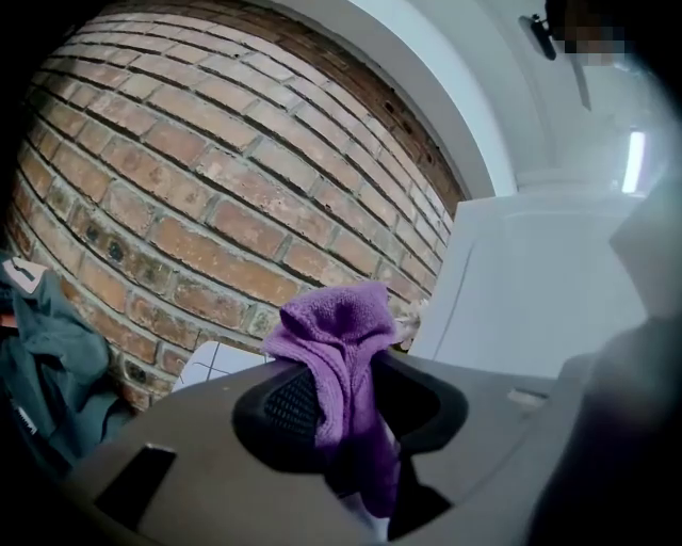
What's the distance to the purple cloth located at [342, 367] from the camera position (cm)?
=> 8.2 centimeters
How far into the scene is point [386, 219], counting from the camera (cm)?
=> 33.6 centimeters
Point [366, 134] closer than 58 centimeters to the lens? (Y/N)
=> Y
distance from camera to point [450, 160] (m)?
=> 0.431 meters
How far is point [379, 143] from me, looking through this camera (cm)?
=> 31.0 centimeters
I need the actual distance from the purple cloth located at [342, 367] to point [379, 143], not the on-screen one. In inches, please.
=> 16.8 inches
